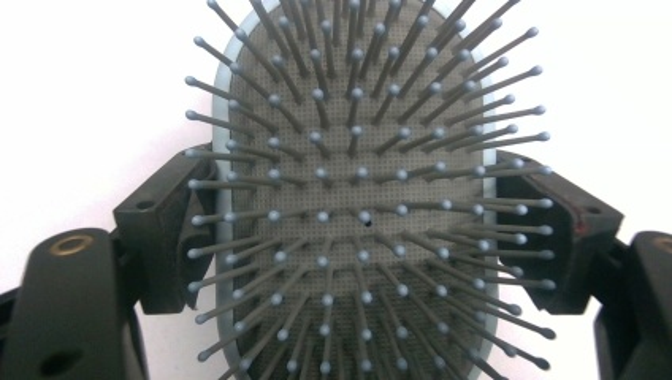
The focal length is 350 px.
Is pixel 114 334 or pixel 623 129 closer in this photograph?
pixel 114 334

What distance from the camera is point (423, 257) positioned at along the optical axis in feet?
0.309

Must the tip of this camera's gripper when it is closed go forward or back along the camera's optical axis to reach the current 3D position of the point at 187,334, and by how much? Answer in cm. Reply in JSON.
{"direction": "forward", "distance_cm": 5.8}

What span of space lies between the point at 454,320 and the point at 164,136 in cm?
15.4

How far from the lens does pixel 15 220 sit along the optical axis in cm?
15.8

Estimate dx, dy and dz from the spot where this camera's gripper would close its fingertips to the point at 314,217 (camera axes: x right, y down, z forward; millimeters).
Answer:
(-11, 12, -13)

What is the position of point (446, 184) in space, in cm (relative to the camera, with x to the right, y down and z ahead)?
(3.0, -0.2, 9.6)

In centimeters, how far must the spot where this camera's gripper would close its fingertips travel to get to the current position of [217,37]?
12.4

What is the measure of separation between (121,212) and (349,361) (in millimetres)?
66

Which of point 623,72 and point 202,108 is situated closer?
point 202,108

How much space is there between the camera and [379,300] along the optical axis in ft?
0.304

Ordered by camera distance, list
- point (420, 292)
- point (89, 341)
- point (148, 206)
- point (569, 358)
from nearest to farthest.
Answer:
1. point (89, 341)
2. point (148, 206)
3. point (420, 292)
4. point (569, 358)

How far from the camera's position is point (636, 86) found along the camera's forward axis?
0.644ft

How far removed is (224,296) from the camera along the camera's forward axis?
9.0cm

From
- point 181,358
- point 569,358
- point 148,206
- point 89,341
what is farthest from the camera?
point 569,358

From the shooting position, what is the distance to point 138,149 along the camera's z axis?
0.168 m

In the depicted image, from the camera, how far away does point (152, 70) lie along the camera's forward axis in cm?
17.4

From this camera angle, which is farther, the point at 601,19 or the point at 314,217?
the point at 601,19

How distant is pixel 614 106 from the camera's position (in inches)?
7.63

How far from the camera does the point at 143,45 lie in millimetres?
175

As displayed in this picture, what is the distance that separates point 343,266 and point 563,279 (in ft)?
0.173

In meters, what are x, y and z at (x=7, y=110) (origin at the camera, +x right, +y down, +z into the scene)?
(-0.158, -0.039, 0.164)

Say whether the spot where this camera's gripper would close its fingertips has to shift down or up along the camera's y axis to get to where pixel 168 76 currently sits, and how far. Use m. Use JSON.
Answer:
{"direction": "up", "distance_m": 0.054}

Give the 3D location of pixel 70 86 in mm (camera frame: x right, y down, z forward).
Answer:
(-132, -52, 169)

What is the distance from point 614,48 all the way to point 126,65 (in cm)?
27.0

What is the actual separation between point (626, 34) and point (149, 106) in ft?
0.885

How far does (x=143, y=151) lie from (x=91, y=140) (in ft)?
0.083
